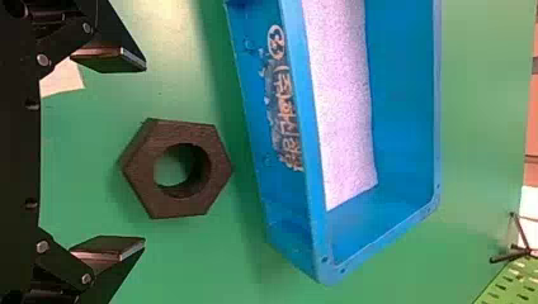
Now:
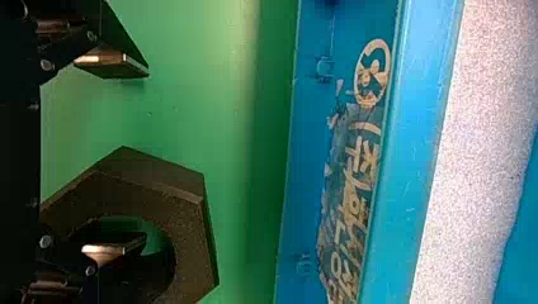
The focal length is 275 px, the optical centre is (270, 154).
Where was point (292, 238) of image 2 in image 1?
[258, 146]
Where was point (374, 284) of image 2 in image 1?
[303, 126]
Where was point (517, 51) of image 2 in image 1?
[343, 13]
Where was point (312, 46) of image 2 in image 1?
[239, 33]
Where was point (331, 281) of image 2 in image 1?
[286, 155]
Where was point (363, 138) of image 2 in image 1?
[281, 74]
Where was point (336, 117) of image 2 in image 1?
[264, 69]
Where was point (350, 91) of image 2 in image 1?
[268, 53]
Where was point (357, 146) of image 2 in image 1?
[279, 79]
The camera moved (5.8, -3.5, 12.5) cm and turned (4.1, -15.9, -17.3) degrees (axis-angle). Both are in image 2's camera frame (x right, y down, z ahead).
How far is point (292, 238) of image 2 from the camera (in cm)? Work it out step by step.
Same point in image 1: (258, 146)
Lens distortion: small
Without the rotation = (258, 146) rotated by (-4.1, 15.9, 17.3) degrees = (334, 174)
Shift in y = 174 − 238 = -64 px
Pixels from centre = 174 − 154 = 20 px
Depth = (focal length × move down − pixels from centre × move ahead) / shift = (275 × (-3.5) − 20 × 12.5) / (-64) = (-962.5 − 250) / (-64) = -1212.5 / (-64) = 18.9 cm
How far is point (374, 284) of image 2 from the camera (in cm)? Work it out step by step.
Same point in image 1: (303, 126)
Lens distortion: small
Without the rotation = (303, 126) rotated by (-4.1, 15.9, 17.3) degrees = (388, 168)
Shift in y = 168 − 284 = -116 px
Pixels from centre = 168 − 154 = 14 px
Depth = (focal length × move down − pixels from centre × move ahead) / shift = (275 × (-3.5) − 14 × 12.5) / (-116) = (-962.5 − 175) / (-116) = -1137.5 / (-116) = 9.8 cm
